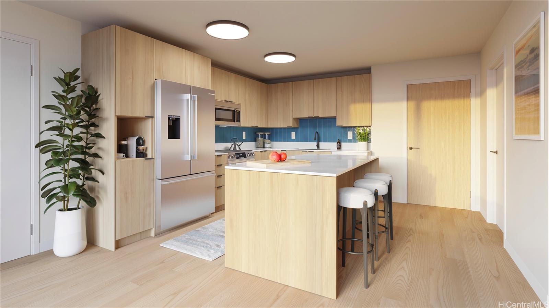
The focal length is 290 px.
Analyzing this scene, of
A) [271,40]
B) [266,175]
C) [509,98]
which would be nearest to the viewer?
[266,175]

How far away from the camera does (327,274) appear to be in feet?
6.54

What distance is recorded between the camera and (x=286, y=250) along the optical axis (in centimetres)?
217

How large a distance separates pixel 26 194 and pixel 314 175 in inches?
107

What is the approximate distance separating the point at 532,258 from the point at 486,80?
250 centimetres

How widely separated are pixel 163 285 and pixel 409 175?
4112 millimetres

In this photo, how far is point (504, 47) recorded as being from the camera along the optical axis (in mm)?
2887

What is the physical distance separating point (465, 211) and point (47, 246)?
535 centimetres

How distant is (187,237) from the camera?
322 cm

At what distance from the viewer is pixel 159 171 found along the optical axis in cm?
324

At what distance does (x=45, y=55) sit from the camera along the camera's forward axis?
2.83 m

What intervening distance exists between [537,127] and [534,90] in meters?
0.28

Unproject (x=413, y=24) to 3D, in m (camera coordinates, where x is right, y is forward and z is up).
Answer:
(1.54, 3.20, 1.43)

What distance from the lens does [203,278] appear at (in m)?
2.29

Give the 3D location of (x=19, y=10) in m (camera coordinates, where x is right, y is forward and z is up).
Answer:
(-2.33, 2.64, 1.32)

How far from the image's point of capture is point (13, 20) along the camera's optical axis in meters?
2.60

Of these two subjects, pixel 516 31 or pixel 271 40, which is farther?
pixel 271 40

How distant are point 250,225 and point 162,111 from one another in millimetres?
1757

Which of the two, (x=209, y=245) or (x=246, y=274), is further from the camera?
(x=209, y=245)

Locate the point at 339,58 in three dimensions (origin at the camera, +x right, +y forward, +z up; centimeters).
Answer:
(102, 452, 150)

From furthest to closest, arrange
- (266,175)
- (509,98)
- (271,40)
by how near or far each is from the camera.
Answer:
(271,40) → (509,98) → (266,175)

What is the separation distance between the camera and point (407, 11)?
2861 mm
